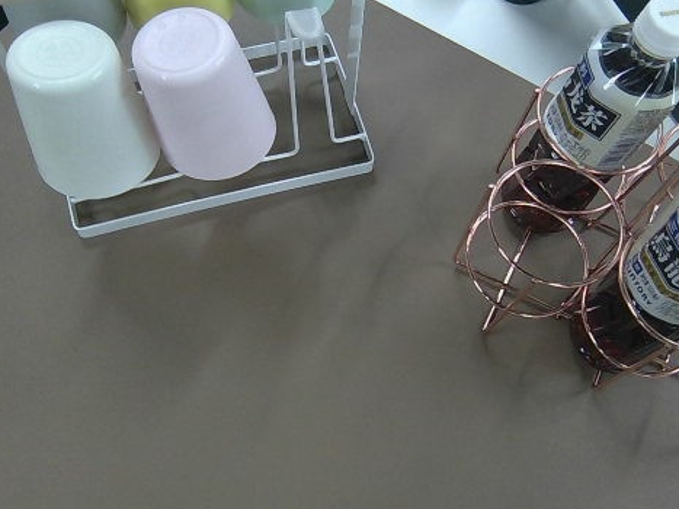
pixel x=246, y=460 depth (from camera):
0.45 meters
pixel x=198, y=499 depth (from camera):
0.44 meters
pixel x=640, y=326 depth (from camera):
0.40 meters
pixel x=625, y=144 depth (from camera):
0.40 meters
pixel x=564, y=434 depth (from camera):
0.46 meters
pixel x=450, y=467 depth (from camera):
0.45 meters
